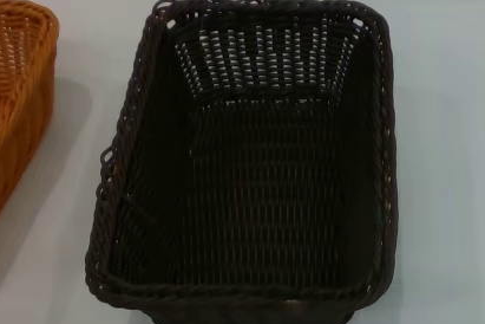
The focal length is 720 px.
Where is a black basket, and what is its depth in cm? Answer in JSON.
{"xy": [253, 162], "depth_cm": 60.6}
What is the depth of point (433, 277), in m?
0.55
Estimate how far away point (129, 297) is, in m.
0.43
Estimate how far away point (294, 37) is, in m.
0.60
